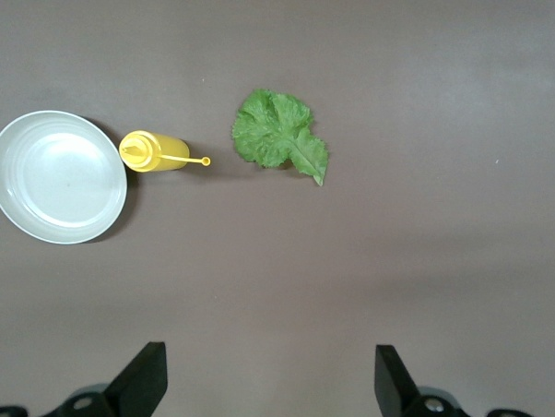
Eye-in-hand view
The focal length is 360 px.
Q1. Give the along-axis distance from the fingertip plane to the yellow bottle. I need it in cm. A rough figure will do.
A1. Approx. 26 cm.

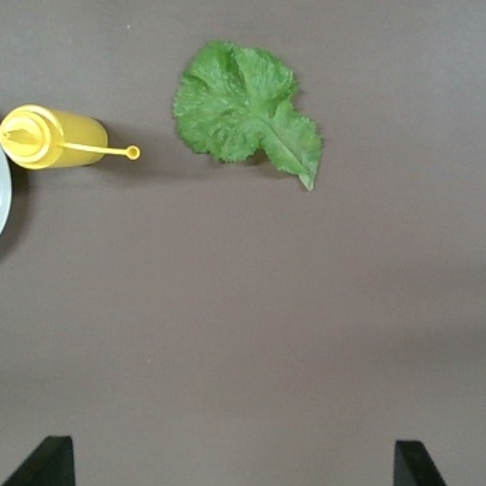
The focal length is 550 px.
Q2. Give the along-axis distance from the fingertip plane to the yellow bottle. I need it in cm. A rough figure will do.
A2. Approx. 25 cm.

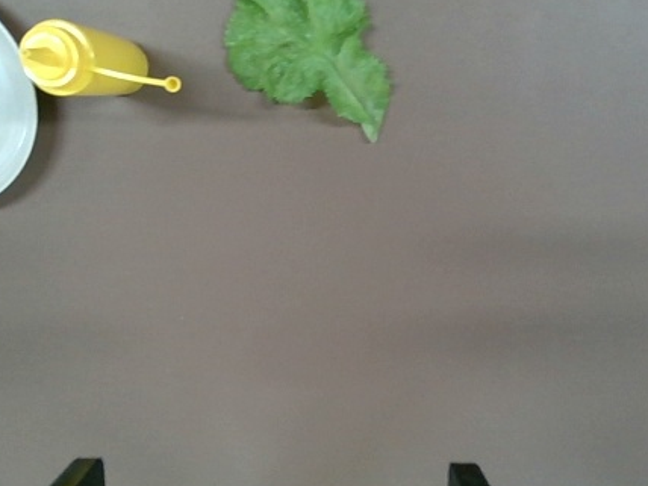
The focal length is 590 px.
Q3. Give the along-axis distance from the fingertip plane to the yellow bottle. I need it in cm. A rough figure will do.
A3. Approx. 23 cm.

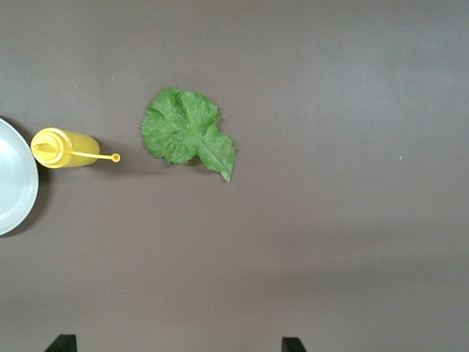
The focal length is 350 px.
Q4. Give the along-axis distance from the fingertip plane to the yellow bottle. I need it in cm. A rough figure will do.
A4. Approx. 26 cm.

